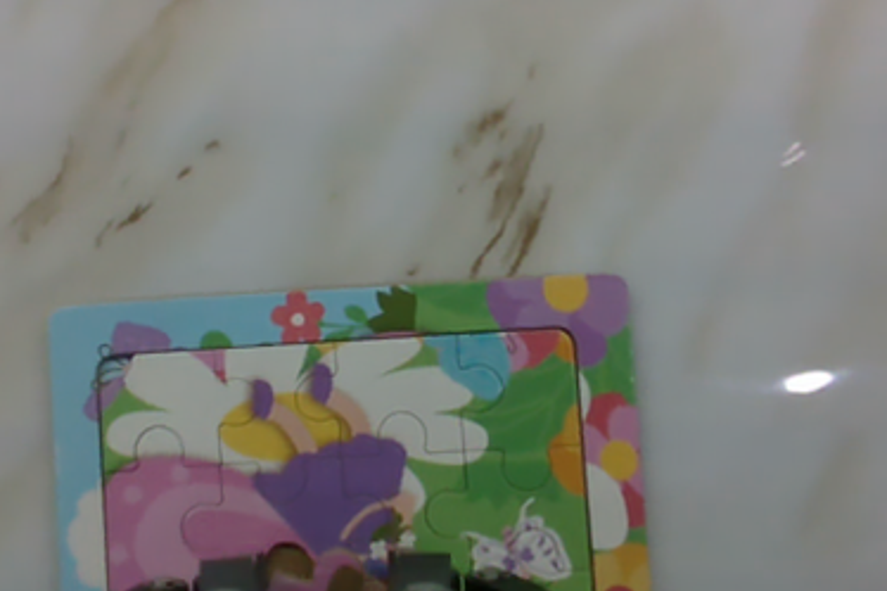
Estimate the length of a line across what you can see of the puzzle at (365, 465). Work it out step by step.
Actual size: about 14.7 cm
Edge pixels: (60, 481), (638, 452)
Apparent size = sqrt((638 - 60)^2 + (481 - 452)^2) = 579 px
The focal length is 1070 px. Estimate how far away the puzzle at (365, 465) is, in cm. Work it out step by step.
Distance = focal length * actual size / apparent size = 1070 * 14.7 / 579 = 27.2 cm
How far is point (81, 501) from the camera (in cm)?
27.3
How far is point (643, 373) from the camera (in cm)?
27.4
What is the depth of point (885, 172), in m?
0.27
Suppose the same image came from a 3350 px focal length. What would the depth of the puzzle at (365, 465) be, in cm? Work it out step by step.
Distance = focal length * actual size / apparent size = 3350 * 14.7 / 579 = 85.1 cm
